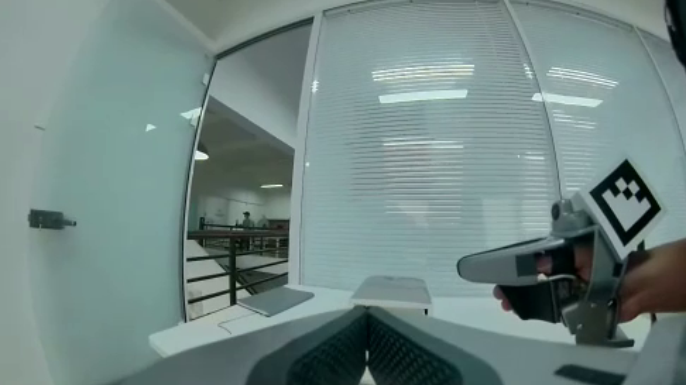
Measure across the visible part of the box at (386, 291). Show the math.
True span: about 19.9 cm
Opposite edges: (355, 289), (430, 296)
Span in pixels = sqrt((430 - 355)^2 + (296 - 289)^2) = 75 px
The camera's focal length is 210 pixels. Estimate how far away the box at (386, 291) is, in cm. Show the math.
Distance = focal length * true span / span in pixels = 210 * 19.9 / 75 = 55.7 cm
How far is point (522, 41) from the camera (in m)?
0.729
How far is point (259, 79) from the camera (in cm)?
205.8
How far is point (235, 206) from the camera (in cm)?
316.8
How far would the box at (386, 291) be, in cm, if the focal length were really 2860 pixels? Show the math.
Distance = focal length * true span / span in pixels = 2860 * 19.9 / 75 = 758.9 cm
